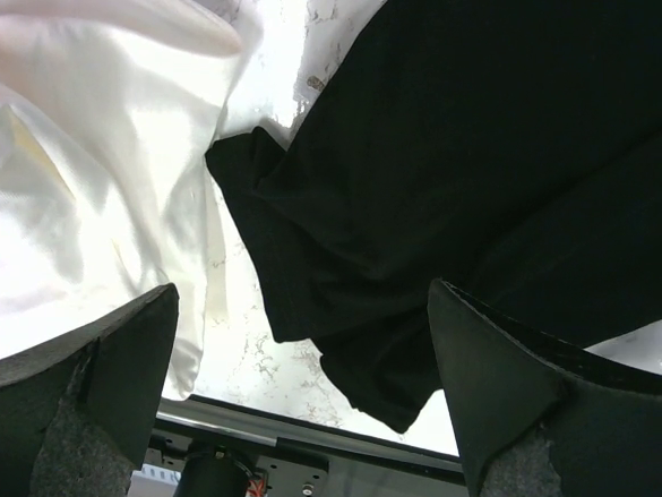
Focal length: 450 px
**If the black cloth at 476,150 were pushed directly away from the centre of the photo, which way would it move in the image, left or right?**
right

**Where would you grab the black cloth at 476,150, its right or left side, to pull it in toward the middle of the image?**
left

